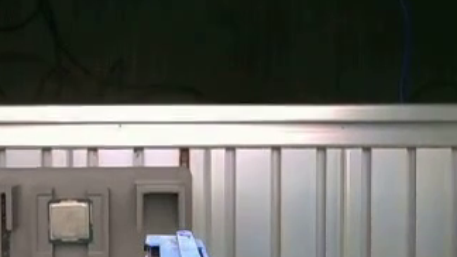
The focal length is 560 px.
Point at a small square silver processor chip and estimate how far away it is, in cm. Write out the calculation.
Position in the image: (69, 215)
Opposite edges: (70, 201), (70, 242)
Span in pixels = 242 - 201 = 41 px
Real span: about 3.4 cm
Distance = focal length * real span / span in pixels = 560 * 3.4 / 41 = 46.4 cm
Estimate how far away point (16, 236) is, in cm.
47.5
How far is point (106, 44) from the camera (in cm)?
132.2
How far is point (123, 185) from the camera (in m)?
0.476
